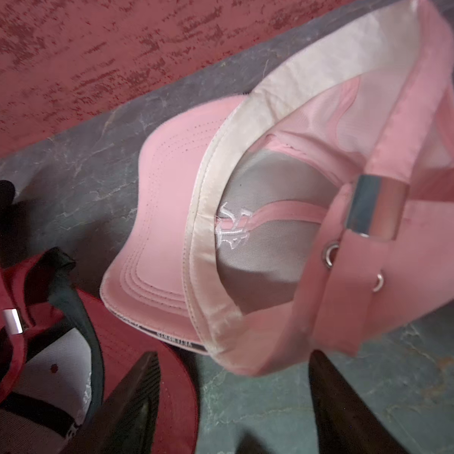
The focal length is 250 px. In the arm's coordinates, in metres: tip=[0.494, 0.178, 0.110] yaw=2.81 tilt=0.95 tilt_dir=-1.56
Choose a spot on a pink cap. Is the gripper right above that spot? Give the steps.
Pink cap: at (424, 243)
Spot straight below the gripper: (257, 362)
Gap right in the picture ≈ 0.071 m
Gap up in the picture ≈ 0.039 m
Picture right, in the arm's axes = (cos(yaw), sin(yaw)) = (cos(2.81), sin(2.81)) = (-0.946, 0.326)
Picture up, in the arm's axes = (-sin(yaw), cos(yaw)) = (-0.326, -0.946)
Move = gap right × picture right + gap up × picture up = 0.071 × (-0.946, 0.326) + 0.039 × (-0.326, -0.946) = (-0.080, -0.014) m
Target = tip + move = (0.494, 0.178) + (-0.080, -0.014) = (0.414, 0.164) m
Distance to move = √((-0.080)² + (-0.014)²) = 0.081 m
Lined up (within 0.02 m)? 0.081 ≥ 0.02, so no
